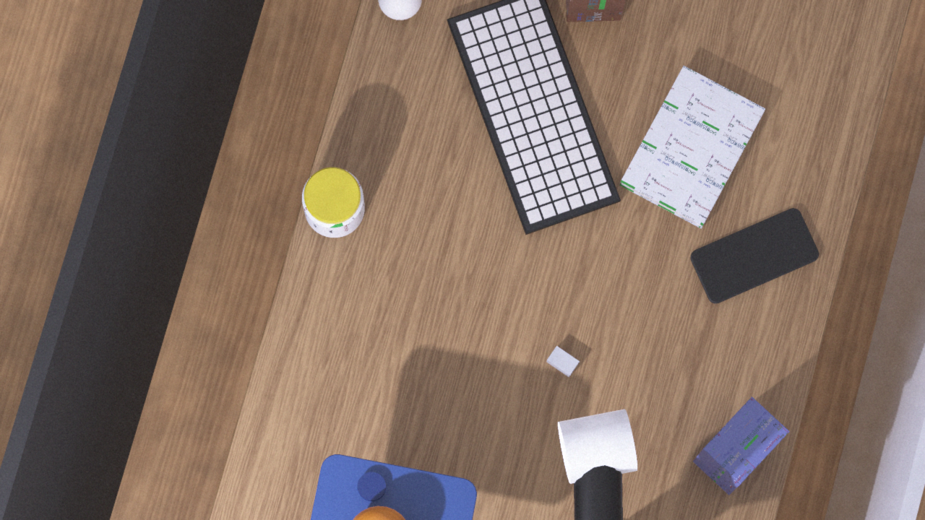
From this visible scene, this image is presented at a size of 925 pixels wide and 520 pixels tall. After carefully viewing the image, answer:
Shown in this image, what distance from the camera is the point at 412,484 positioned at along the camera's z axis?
148.82 inches

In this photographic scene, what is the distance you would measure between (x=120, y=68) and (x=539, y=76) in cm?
92.7

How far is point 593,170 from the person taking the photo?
4002 millimetres

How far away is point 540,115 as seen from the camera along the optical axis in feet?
13.167

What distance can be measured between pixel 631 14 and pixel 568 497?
639 millimetres

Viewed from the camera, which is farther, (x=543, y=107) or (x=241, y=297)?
(x=241, y=297)

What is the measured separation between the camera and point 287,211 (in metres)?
4.676

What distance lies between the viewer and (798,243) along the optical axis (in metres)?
3.997

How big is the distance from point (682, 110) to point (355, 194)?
445 millimetres

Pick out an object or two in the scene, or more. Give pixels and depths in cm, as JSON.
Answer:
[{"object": "keyboard", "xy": [533, 112], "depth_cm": 401.4}, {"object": "book", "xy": [692, 146], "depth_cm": 400.3}]

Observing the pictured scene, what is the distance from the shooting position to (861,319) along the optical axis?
15.275ft

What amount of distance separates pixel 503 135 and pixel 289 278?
332mm

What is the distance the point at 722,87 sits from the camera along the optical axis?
4.016 meters

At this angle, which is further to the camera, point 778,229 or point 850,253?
point 850,253

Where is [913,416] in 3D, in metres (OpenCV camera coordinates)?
(0.562, 0.195, 3.873)

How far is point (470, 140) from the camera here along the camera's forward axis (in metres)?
4.024

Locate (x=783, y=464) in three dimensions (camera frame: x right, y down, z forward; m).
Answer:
(0.409, 0.260, 3.958)
